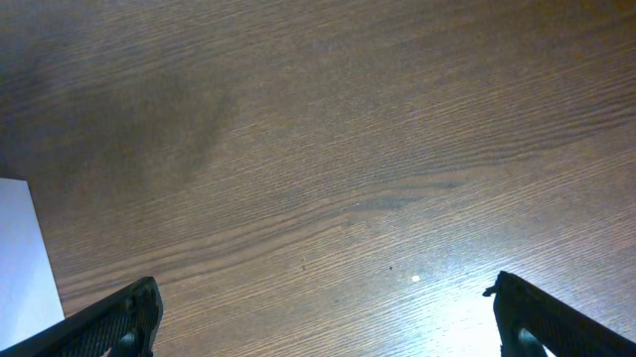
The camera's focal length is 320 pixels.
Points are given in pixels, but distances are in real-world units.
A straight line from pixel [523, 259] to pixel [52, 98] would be 41.2 centimetres long.
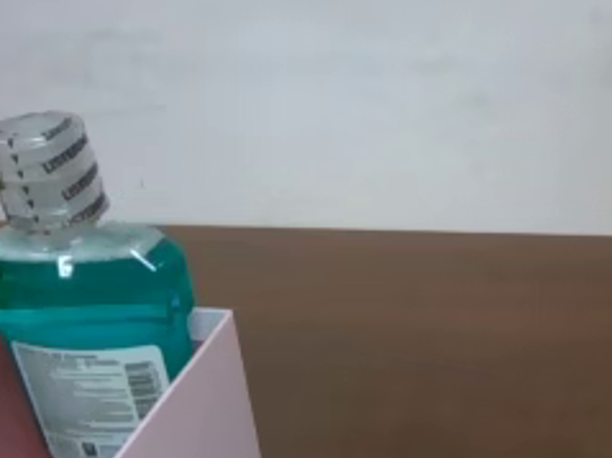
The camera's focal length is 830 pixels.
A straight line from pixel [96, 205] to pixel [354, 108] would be 33.2 centimetres long.
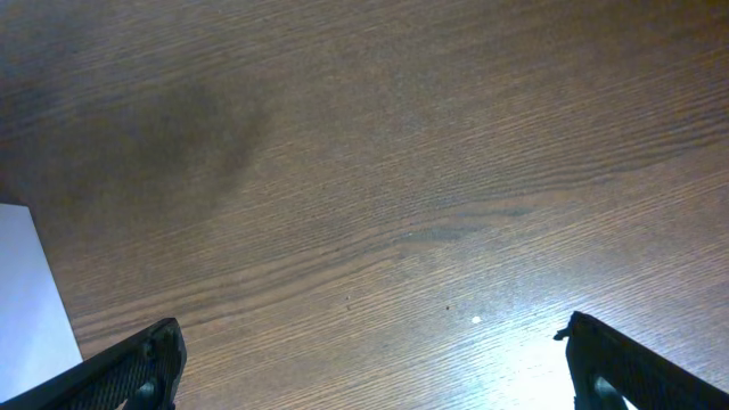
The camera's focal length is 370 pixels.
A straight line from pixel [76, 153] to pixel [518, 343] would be 34.1 centimetres long.
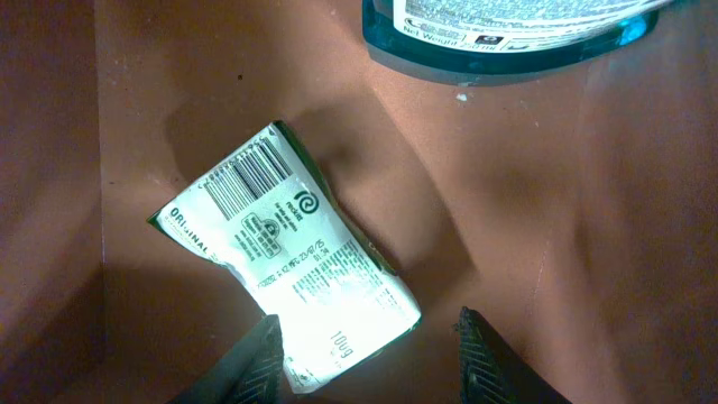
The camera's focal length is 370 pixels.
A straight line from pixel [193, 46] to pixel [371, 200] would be 9.2 centimetres long.
